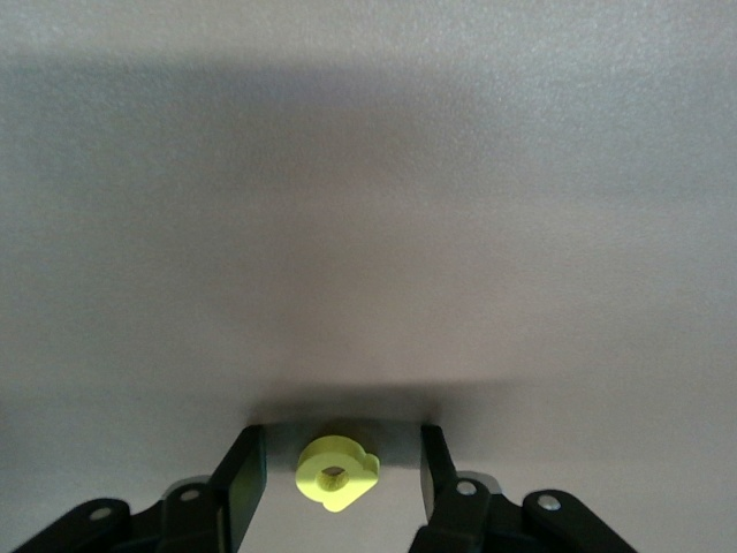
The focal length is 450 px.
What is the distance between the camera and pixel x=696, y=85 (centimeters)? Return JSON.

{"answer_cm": 11.3}

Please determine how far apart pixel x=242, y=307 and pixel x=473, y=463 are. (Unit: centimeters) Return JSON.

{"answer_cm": 9.9}

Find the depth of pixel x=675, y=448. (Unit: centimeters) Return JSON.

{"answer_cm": 16.0}

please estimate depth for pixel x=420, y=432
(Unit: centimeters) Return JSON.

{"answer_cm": 15.3}

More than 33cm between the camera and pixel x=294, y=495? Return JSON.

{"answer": false}

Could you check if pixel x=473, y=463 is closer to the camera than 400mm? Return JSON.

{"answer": true}

